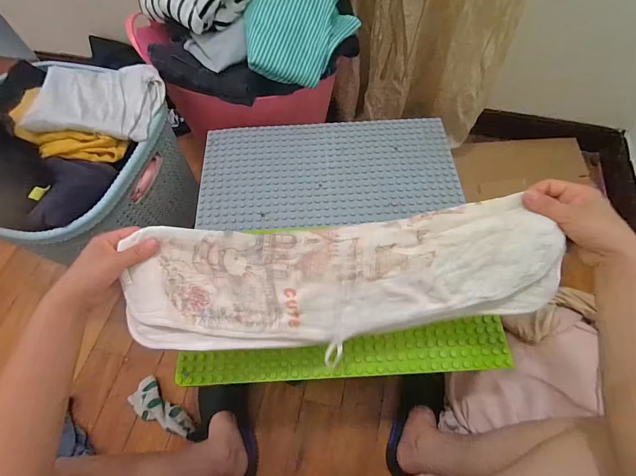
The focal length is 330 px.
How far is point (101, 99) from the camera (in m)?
0.61
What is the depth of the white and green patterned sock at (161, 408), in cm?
73.9
